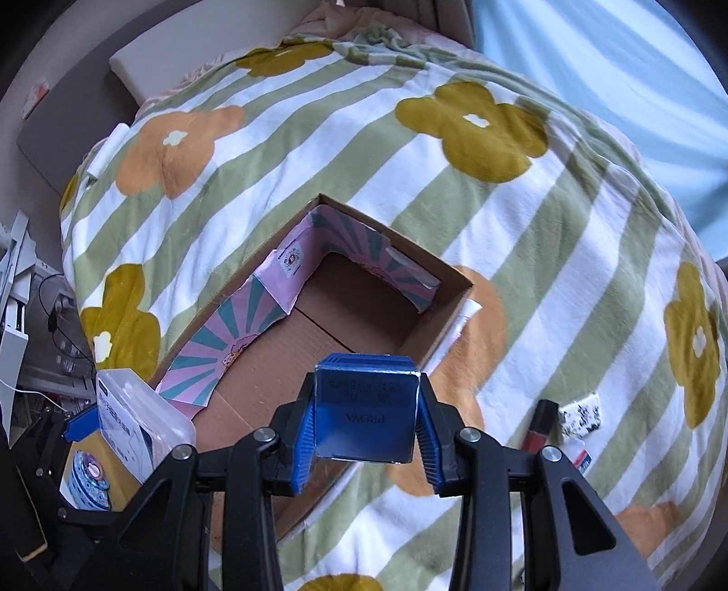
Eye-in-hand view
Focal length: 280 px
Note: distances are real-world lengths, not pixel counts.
[INFO] direct distance the point at [197, 287]–the point at [211, 212]: 4.3 inches.
[INFO] direct distance the point at [418, 484]–the point at [383, 408]: 8.3 inches.
[INFO] direct distance the point at [338, 163]–the point at [508, 130]: 11.4 inches.
[INFO] the point at [418, 484] range from camera: 9.1 inches.
[INFO] the point at [338, 163] camera distance: 14.2 inches.
[INFO] camera range to the point at [192, 200]: 13.8 inches.
[INFO] camera depth of the point at [383, 408]: 3.6 inches.
